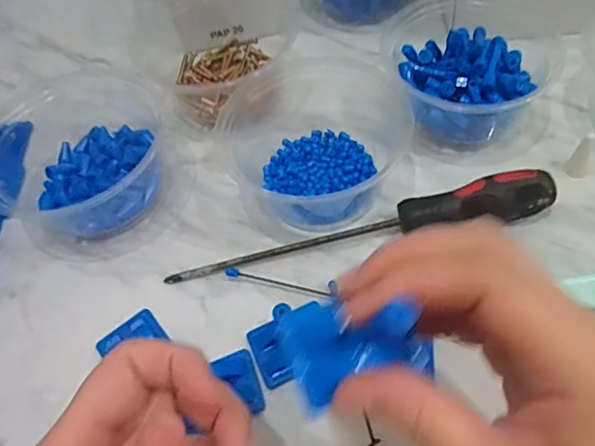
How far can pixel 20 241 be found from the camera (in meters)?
0.384

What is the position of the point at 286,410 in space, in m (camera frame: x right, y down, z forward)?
(-0.005, 0.098, 0.299)

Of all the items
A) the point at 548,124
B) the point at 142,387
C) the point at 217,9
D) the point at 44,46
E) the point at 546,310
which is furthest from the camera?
the point at 44,46

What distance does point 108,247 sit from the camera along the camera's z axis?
0.371 m

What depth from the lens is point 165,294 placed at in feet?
1.135

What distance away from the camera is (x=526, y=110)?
38.4 cm

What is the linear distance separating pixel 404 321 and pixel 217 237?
0.720ft

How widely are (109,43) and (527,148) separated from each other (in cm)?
36.3

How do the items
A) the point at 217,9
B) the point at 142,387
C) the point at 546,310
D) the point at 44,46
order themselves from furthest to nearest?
the point at 44,46 > the point at 217,9 > the point at 142,387 > the point at 546,310

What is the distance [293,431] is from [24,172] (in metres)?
0.270

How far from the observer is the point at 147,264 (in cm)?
35.9

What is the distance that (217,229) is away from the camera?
36.7 cm

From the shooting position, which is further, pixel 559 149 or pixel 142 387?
pixel 559 149

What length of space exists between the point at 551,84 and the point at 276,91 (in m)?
0.207

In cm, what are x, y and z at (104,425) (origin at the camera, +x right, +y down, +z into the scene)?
(-6.6, 6.9, 20.1)

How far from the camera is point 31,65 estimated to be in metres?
0.477

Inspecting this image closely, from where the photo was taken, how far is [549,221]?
33.4 cm

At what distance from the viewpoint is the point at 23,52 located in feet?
1.608

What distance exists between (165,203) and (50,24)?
25.7 cm

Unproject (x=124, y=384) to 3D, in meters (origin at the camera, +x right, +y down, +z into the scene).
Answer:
(-0.061, 0.058, 0.209)

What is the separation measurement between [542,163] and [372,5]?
188 millimetres

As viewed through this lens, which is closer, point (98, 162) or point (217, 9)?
point (98, 162)
